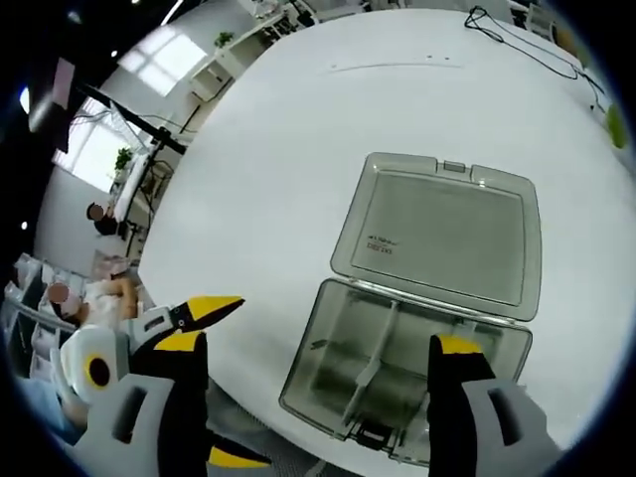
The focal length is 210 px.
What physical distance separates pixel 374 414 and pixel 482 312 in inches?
4.93

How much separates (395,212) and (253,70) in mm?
792

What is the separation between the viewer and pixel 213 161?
39.2cm

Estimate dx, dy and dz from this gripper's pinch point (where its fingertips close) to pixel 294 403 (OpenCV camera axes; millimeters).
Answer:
(-23, 67, 6)

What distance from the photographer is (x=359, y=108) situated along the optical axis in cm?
24.8

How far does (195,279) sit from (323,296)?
9.94 inches

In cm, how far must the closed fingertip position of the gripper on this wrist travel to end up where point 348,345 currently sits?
5.5

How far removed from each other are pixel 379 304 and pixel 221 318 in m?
0.135

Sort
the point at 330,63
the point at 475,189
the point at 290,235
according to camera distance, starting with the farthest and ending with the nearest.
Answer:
the point at 330,63, the point at 290,235, the point at 475,189

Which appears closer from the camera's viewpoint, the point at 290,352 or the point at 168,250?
the point at 290,352

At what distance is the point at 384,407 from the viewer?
0.436ft

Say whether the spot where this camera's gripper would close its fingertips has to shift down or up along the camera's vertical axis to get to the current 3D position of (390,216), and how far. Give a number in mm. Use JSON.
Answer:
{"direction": "up", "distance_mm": 83}

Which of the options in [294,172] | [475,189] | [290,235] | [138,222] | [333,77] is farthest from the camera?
[138,222]

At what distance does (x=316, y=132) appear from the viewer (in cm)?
26.7

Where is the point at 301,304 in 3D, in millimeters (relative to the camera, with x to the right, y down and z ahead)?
(-17, 61, 200)

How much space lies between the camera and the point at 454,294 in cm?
11.7

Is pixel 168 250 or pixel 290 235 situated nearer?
pixel 290 235

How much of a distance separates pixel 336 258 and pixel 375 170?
87mm

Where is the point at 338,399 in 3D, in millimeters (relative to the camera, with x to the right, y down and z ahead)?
(18, 144, 153)

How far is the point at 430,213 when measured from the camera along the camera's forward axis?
0.480ft

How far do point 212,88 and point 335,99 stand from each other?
4548 mm

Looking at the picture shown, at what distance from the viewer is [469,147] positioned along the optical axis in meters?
0.164

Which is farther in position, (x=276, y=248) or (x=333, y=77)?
(x=333, y=77)

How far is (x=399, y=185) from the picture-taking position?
0.164m

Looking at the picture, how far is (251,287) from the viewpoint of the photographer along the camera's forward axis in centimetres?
23.5

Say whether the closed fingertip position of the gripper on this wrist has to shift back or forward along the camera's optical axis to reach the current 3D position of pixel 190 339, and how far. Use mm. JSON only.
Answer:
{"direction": "back", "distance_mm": 43}

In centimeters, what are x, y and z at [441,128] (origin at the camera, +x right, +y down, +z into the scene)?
(14.1, -13.1, 18.5)
